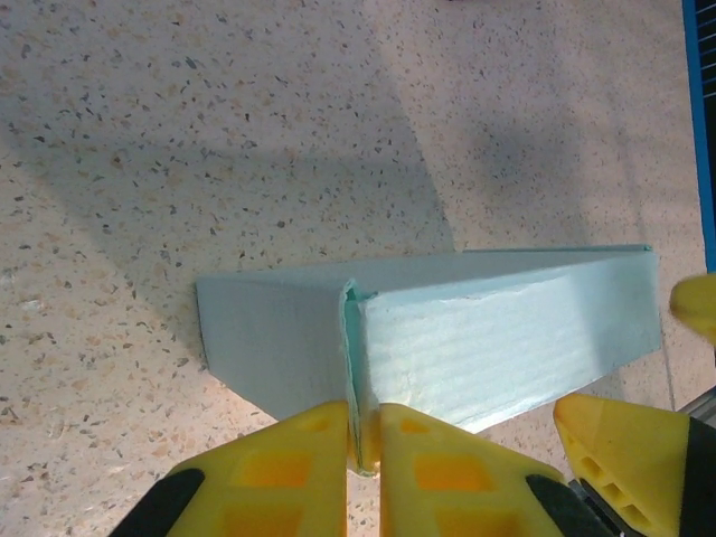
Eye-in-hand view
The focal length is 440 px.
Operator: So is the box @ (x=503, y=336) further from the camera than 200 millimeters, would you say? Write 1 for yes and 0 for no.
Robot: 0
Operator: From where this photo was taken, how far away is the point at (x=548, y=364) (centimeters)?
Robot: I'd say 13 centimeters.
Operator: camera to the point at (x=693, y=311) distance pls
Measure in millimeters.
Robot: Estimated at 122 millimeters.
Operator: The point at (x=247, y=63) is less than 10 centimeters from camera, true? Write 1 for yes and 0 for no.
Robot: 0
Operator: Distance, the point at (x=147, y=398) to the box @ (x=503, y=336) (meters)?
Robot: Around 0.13 meters.
